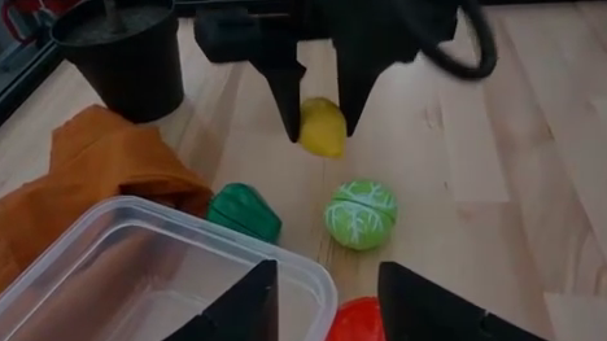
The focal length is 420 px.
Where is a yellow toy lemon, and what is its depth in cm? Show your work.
Location: (322, 140)
Edges: (321, 154), (325, 98)
Apparent size = √((325 − 321)² + (154 − 98)²) = 56 px
True size ≈ 4.4 cm
Distance = focal length × true size ÷ apparent size = 420 × 4.4 ÷ 56 = 33.0 cm
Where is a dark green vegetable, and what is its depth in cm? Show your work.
Location: (241, 211)
Edges: (215, 198), (280, 222)
Apparent size = √((280 − 215)² + (222 − 198)²) = 69 px
True size ≈ 5.0 cm
Distance = focal length × true size ÷ apparent size = 420 × 5.0 ÷ 69 = 30.4 cm
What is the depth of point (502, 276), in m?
0.283
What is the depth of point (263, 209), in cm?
30.3
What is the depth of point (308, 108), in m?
0.324
